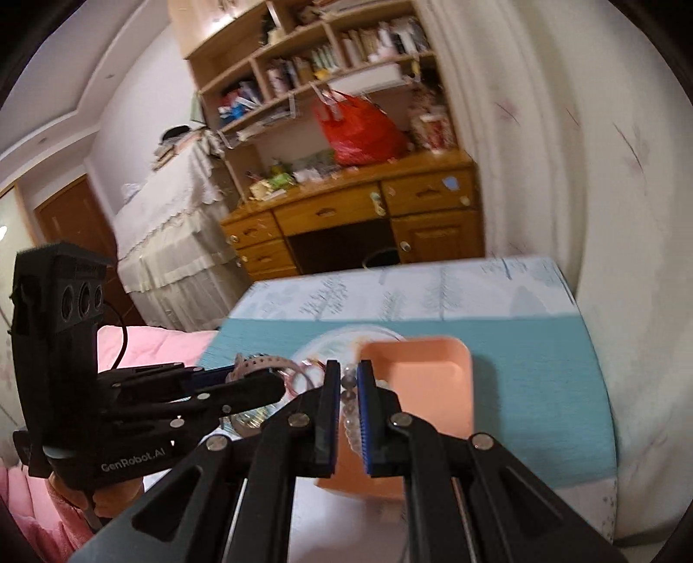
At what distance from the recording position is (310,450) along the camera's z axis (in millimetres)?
70

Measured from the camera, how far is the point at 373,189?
0.918m

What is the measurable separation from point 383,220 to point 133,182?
7.530 feet

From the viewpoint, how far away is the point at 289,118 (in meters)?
0.999

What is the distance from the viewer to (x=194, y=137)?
110.7cm

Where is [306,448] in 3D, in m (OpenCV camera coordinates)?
(-0.012, 0.046, 0.070)

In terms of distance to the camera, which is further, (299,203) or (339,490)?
(299,203)

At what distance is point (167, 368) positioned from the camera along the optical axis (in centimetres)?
14.5

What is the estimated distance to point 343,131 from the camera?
0.915m

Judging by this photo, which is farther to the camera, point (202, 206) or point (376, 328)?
point (202, 206)

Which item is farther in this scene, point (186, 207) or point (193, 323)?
point (193, 323)

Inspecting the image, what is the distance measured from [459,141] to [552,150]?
30.53 inches

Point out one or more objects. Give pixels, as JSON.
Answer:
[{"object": "clear bead bracelet", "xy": [351, 415]}]

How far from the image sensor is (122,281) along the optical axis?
5.909 feet

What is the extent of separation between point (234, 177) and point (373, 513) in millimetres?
1562

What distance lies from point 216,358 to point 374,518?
1.297ft

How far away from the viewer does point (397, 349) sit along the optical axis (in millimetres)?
304

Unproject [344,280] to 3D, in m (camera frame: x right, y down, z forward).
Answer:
(-0.005, -0.034, 0.516)
